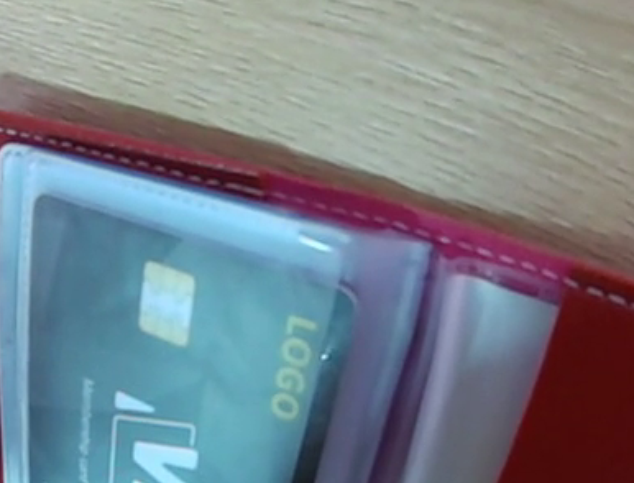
<question>What's the depth of the dark VIP card at (179, 419) in this frame, in cm? Just the number.</question>
<answer>10.2</answer>
<question>What is the Euclidean distance between the point at (365, 404) and the dark VIP card at (179, 419), in cm? Just the number.</question>
<answer>2.9</answer>
<question>what's the real distance the point at (192, 424) to the point at (68, 10)
(in cm) Just the number.</question>
<answer>7.0</answer>
<question>What's the distance from my viewpoint to the point at (15, 56), in cm? Just the number.</question>
<answer>11.1</answer>
<question>what is distance of the point at (192, 424) to the camera
(in cm) Just the number.</question>
<answer>10.1</answer>
<question>is the camera less than 8 centimeters away from the point at (15, 15)
Reply YES or NO.</question>
<answer>NO</answer>
